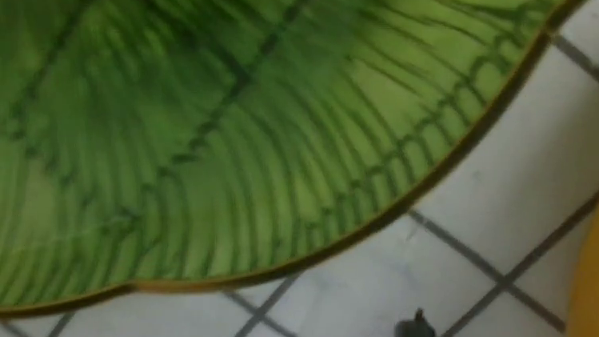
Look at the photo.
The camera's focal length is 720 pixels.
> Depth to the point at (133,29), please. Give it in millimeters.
171mm.
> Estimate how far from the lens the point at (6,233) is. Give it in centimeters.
18.4cm.
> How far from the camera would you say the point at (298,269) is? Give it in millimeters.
184mm.
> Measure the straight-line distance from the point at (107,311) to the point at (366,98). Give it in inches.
3.8in.
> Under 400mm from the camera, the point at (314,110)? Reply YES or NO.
YES.
